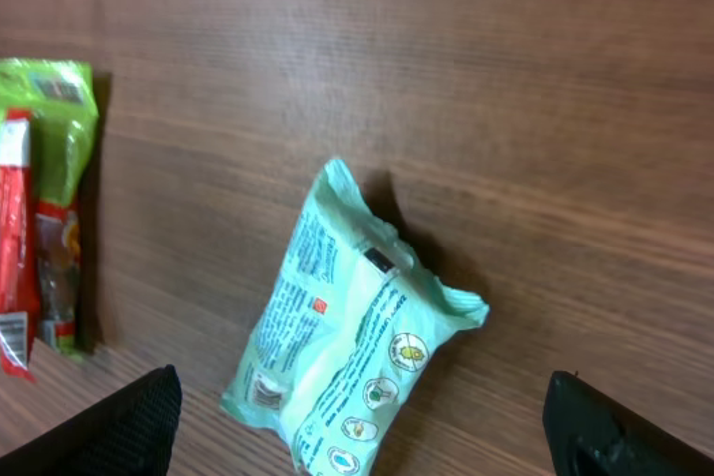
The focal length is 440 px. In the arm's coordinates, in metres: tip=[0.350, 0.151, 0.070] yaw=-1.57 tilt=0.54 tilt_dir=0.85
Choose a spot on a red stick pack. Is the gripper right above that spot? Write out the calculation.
Red stick pack: at (17, 291)
Where the gripper would land: (421, 335)
Gap right in the picture ≈ -0.236 m
Gap up in the picture ≈ -0.012 m, ignoring height (the point only appears above the landing spot because of the viewpoint)
Picture right, in the arm's axes = (cos(yaw), sin(yaw)) = (cos(-1.57), sin(-1.57)) = (0.001, -1.000)
Picture up, in the arm's axes = (-sin(yaw), cos(yaw)) = (1.000, 0.001)
Move = gap right × picture right + gap up × picture up = -0.236 × (0.001, -1.000) + (-0.012) × (1.000, 0.001) = (-0.012, 0.236) m
New position = tip + move = (0.350, 0.151) + (-0.012, 0.236) = (0.338, 0.387) m
Distance to move = √((-0.012)² + 0.236²) = 0.236 m
Lined up (within 0.02 m)? 0.236 ≥ 0.02, so no
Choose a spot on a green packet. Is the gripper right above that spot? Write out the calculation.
Green packet: at (361, 317)
Where the gripper would land: (421, 335)
Gap right in the picture ≈ -0.021 m
Gap up in the picture ≈ 0.002 m
Picture right, in the arm's axes = (cos(yaw), sin(yaw)) = (cos(-1.57), sin(-1.57)) = (0.001, -1.000)
Picture up, in the arm's axes = (-sin(yaw), cos(yaw)) = (1.000, 0.001)
Move = gap right × picture right + gap up × picture up = -0.021 × (0.001, -1.000) + 0.002 × (1.000, 0.001) = (0.002, 0.021) m
New position = tip + move = (0.350, 0.151) + (0.002, 0.021) = (0.352, 0.172) m
Distance to move = √(0.002² + 0.021²) = 0.021 m
Lined up (within 0.02 m)? 0.021 ≥ 0.02, so no
